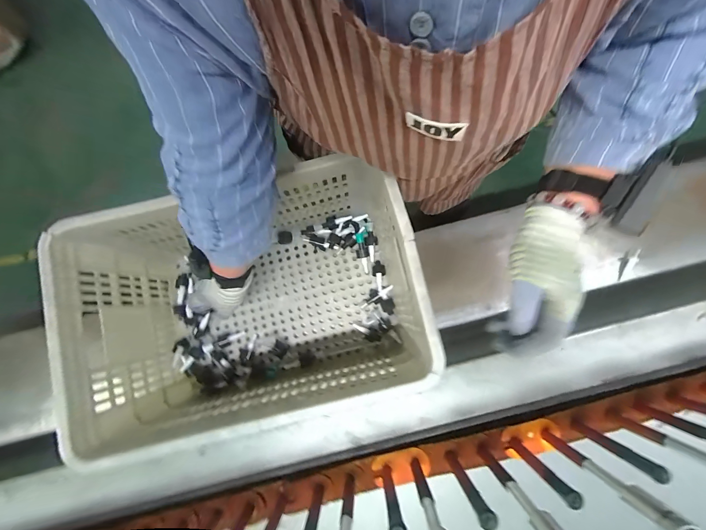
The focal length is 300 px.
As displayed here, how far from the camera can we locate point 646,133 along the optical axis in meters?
0.273

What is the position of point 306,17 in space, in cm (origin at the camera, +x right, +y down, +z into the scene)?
(-3.0, -15.7, 18.9)

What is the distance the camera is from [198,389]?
2.115 feet

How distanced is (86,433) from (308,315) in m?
0.398

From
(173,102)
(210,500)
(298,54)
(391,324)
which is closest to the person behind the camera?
(298,54)

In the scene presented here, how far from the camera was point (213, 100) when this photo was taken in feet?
0.777

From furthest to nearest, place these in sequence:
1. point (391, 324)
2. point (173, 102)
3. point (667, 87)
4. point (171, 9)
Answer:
point (391, 324) → point (667, 87) → point (173, 102) → point (171, 9)

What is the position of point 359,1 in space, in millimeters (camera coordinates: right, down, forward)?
(4, -160, 181)

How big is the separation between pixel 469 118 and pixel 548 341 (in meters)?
0.226

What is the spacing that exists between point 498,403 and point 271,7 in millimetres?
562

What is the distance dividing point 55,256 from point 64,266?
0.059 feet

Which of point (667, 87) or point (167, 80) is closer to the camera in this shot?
point (167, 80)

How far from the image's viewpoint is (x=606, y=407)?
1.512 ft

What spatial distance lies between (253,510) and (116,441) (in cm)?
22.1

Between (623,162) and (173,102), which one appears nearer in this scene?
(173,102)

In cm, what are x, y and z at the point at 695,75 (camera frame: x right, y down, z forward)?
(29.7, -16.4, 25.8)

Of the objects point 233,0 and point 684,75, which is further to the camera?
point 684,75

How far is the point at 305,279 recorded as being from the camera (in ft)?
2.269

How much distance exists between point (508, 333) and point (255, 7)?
35.6 centimetres

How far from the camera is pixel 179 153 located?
0.298 metres

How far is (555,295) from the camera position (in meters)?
0.297

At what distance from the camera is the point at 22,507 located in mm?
456

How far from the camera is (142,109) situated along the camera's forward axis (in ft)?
5.693
